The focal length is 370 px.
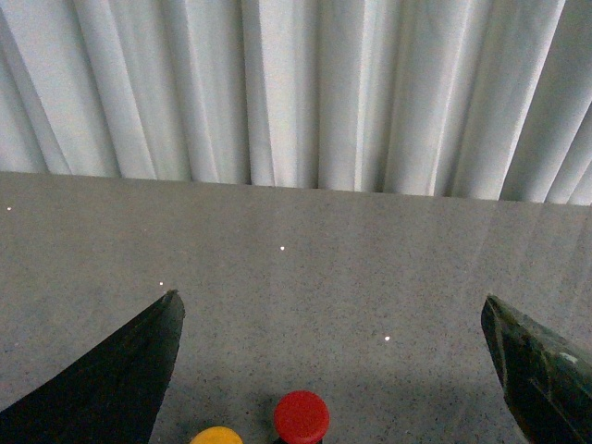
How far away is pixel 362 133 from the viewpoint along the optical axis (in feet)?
2.159

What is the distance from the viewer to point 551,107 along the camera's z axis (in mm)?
587

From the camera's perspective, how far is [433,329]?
0.405m

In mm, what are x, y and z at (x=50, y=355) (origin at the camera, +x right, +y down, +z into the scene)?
(-254, 133, 378)

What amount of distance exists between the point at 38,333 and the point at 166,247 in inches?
7.55

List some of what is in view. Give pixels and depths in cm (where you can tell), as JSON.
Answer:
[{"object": "white curtain", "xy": [297, 82], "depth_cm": 62.5}, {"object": "yellow button", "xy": [216, 435]}, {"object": "red button", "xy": [301, 415], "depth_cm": 24.5}]

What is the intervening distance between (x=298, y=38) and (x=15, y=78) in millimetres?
492

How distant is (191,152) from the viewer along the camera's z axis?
704 mm

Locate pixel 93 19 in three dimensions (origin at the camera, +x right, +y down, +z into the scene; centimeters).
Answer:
(-30.5, -31.4, 55.3)

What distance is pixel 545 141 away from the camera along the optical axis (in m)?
0.615

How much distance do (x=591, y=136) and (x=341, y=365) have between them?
57.9cm

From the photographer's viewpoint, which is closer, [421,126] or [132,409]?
[132,409]

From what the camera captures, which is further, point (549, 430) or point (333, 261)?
point (333, 261)

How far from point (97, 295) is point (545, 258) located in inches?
23.96

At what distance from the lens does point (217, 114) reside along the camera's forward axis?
26.12 inches

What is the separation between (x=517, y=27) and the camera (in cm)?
51.9

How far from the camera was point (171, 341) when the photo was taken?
0.301 ft

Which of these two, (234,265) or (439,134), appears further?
(439,134)
